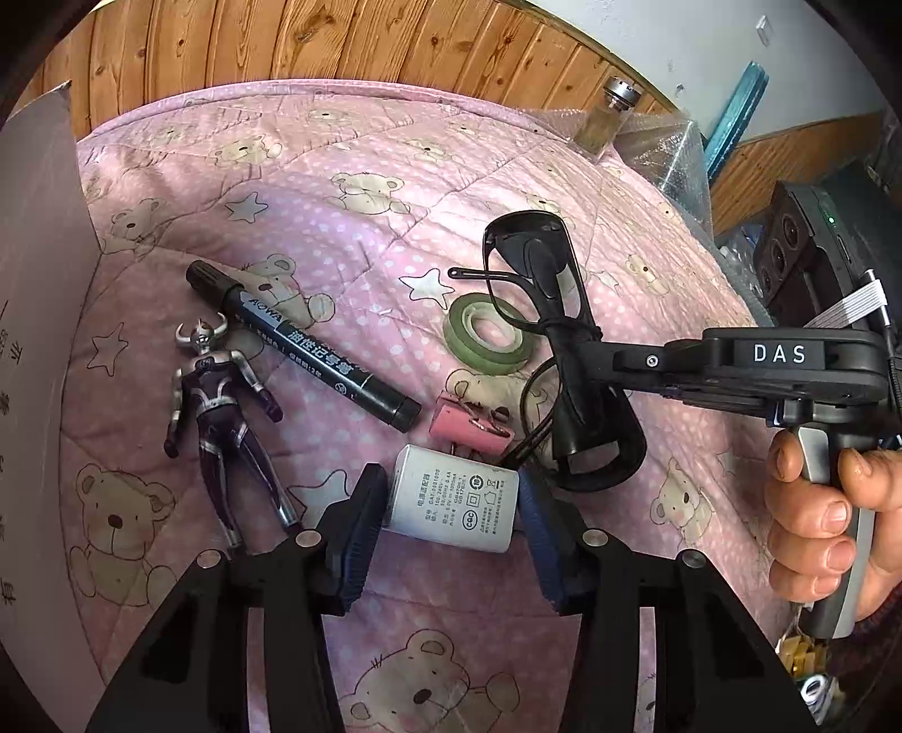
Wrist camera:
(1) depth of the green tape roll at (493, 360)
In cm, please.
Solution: around 16.8 centimetres
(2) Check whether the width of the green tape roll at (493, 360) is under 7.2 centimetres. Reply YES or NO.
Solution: YES
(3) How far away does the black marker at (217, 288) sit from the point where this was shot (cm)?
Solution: around 12.9 centimetres
